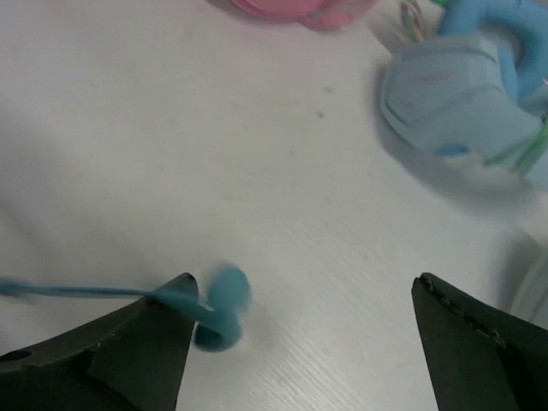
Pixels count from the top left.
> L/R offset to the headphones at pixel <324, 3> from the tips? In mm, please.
16 mm right
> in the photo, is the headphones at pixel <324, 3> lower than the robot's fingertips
No
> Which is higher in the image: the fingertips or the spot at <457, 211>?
The spot at <457, 211>
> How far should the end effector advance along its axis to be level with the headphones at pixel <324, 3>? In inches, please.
About 11.0 in
